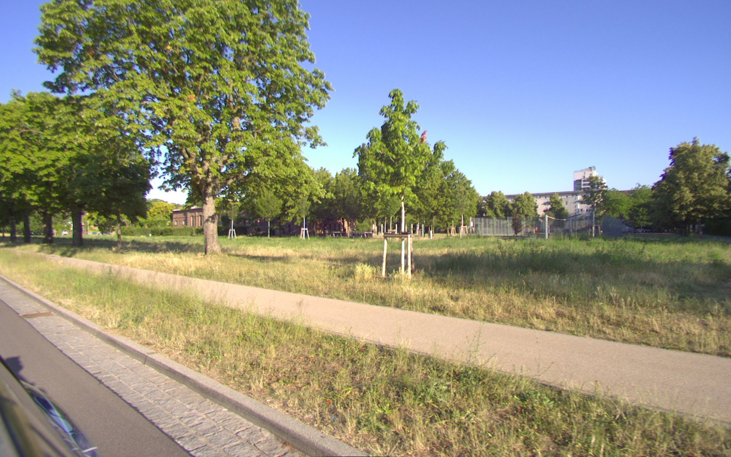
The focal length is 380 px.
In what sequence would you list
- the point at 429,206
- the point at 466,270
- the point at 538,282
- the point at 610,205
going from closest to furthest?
the point at 538,282 → the point at 466,270 → the point at 610,205 → the point at 429,206

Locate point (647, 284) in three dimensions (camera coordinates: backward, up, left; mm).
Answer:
(-8377, -1223, -6345)

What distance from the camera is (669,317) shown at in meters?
5.39

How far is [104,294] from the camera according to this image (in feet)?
28.9

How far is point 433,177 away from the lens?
346 inches

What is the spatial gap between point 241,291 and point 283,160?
5.29 metres

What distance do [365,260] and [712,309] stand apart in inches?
420

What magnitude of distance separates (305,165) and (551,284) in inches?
386

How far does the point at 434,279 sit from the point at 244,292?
485 cm

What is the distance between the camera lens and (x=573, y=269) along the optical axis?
981 cm

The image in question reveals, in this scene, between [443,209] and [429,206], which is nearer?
[429,206]

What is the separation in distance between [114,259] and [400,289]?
58.5 ft

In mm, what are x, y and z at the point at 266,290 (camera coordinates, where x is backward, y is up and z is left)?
(-9551, -1554, 2352)

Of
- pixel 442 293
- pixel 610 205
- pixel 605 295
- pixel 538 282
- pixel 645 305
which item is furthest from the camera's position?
pixel 610 205

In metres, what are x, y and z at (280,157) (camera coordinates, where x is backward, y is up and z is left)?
(-13.35, 2.39, 2.77)

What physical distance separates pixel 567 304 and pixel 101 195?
893 inches

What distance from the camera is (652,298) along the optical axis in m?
6.39

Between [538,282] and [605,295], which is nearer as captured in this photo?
[605,295]

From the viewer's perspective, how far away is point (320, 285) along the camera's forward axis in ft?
31.2

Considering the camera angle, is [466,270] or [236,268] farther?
[236,268]

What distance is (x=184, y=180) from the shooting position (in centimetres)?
1637

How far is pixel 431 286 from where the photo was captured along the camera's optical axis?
8190mm

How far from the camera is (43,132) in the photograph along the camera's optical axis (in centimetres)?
2539
